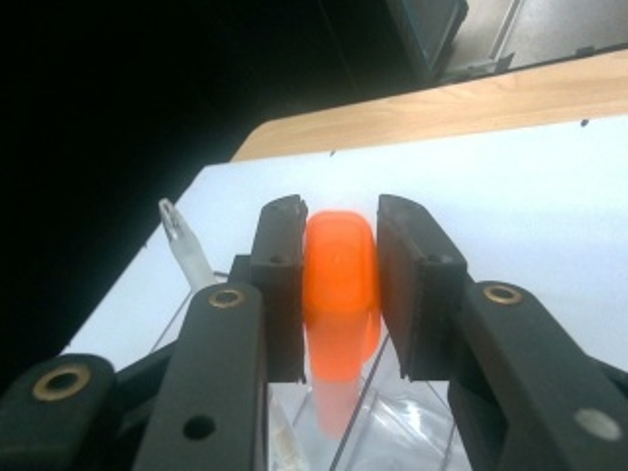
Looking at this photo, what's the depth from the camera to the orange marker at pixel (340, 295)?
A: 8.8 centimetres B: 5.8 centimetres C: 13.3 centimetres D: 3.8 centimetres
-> A
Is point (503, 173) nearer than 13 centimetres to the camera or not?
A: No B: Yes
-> A
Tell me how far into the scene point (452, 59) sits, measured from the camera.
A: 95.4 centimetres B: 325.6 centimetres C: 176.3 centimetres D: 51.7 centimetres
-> C
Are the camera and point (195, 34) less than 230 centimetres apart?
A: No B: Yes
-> B
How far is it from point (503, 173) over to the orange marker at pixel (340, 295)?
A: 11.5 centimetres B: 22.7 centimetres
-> B
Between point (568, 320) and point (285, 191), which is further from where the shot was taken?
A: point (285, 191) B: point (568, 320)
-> A
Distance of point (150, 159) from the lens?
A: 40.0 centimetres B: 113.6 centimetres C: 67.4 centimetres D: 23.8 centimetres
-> B
